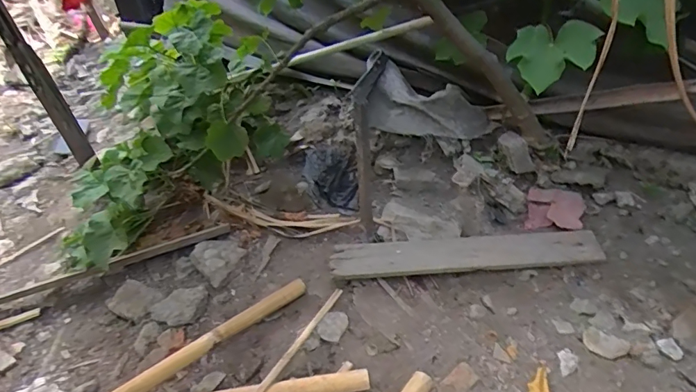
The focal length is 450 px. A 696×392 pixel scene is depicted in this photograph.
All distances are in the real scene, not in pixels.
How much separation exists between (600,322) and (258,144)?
0.96 m

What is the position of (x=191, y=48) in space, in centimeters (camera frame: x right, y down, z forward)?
(-36.4, -34.3, 105.5)

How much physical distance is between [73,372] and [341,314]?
55.9cm

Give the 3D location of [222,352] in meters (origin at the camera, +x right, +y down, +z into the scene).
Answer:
(-0.254, 0.318, 0.921)

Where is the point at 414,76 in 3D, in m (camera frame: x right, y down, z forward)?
(0.203, -0.366, 1.388)

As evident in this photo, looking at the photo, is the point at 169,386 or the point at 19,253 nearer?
the point at 169,386

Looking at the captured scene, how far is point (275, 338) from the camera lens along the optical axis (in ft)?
3.04

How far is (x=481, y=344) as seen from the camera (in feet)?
2.89

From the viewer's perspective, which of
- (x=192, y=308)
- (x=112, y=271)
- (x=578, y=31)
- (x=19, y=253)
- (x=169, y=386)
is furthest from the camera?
(x=19, y=253)

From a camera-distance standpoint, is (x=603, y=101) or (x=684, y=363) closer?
(x=684, y=363)

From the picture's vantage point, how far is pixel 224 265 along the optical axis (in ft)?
3.45

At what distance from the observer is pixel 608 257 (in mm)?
997

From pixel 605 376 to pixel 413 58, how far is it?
2.984ft

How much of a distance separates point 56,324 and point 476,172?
106.6cm

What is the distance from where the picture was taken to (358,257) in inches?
40.46

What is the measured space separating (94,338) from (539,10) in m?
1.20

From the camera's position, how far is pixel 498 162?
1.18m

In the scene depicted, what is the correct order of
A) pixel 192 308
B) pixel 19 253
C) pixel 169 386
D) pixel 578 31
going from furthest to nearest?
1. pixel 19 253
2. pixel 192 308
3. pixel 169 386
4. pixel 578 31

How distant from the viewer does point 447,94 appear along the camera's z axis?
3.991 ft

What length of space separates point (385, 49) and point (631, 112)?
0.63m

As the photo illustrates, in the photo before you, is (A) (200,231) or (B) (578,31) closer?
(B) (578,31)

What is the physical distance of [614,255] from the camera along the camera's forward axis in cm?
99.7

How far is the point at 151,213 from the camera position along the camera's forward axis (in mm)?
1167
